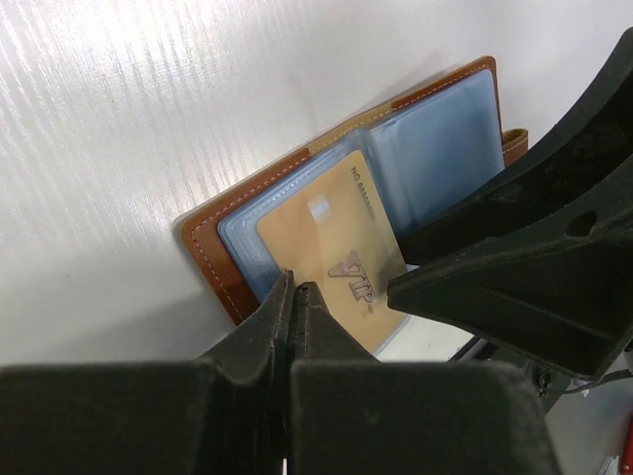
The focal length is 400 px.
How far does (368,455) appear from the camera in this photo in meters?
0.030

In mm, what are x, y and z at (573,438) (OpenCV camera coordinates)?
(294, 229, 450)

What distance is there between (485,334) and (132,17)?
0.533ft

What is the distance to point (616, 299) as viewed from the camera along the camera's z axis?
0.129 meters

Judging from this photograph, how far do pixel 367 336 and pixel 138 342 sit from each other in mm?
94

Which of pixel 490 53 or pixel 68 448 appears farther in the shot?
pixel 490 53

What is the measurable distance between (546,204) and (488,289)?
0.139ft

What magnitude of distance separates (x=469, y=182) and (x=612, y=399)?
517mm

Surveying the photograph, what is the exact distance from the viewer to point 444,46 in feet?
0.627

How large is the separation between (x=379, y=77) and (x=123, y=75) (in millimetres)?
102

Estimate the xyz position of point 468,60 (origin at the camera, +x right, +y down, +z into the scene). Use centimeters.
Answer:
(7.7, -9.0, 20.4)

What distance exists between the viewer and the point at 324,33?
15.0 cm

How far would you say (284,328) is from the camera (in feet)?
0.313

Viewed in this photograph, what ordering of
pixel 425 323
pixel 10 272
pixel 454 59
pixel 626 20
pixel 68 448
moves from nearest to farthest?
1. pixel 68 448
2. pixel 10 272
3. pixel 454 59
4. pixel 425 323
5. pixel 626 20

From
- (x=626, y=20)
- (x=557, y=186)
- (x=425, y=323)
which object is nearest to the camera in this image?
(x=557, y=186)

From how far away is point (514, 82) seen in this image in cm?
23.3

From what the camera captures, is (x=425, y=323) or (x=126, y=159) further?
(x=425, y=323)

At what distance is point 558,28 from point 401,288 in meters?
0.211

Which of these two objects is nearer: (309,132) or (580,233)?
(580,233)

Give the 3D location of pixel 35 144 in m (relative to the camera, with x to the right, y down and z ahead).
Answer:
(-0.074, -0.024, 0.105)

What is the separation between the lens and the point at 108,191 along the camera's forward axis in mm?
118

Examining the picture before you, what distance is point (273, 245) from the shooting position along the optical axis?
5.71 inches

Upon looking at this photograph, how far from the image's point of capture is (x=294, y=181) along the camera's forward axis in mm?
145
